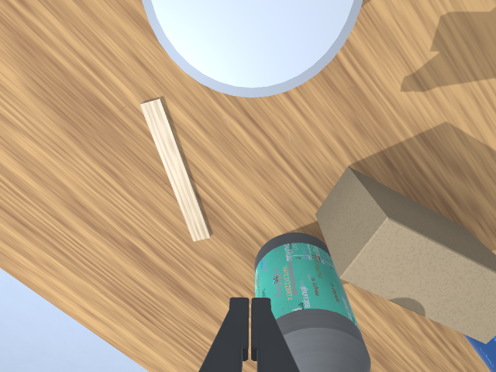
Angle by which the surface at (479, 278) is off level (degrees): 0 degrees
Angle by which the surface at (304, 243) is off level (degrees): 89 degrees
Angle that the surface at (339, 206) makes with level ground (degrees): 90 degrees
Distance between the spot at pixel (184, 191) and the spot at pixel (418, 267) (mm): 162 mm
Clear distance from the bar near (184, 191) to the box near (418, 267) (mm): 85 mm
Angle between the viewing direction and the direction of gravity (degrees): 24 degrees
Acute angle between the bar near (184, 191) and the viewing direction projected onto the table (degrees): 16 degrees
